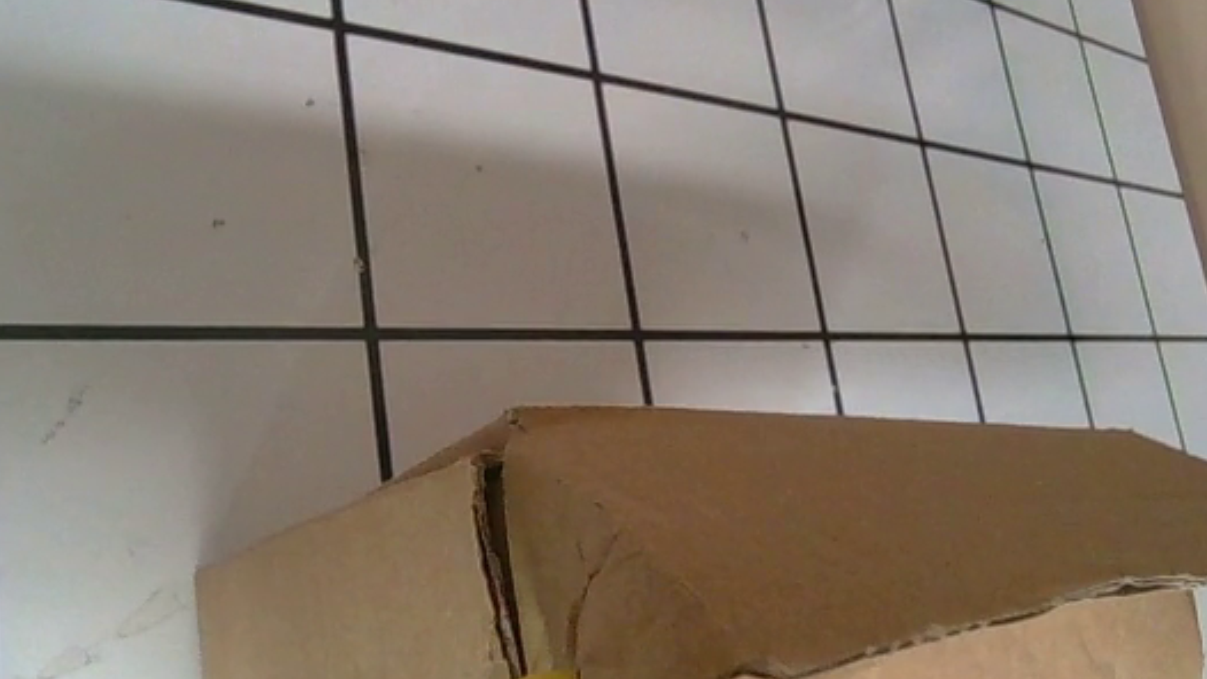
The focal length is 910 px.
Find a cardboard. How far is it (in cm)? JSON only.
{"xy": [935, 602], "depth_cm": 8.8}
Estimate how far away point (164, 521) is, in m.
0.226
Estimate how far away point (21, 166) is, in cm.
22.6
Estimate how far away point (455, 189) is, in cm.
29.4
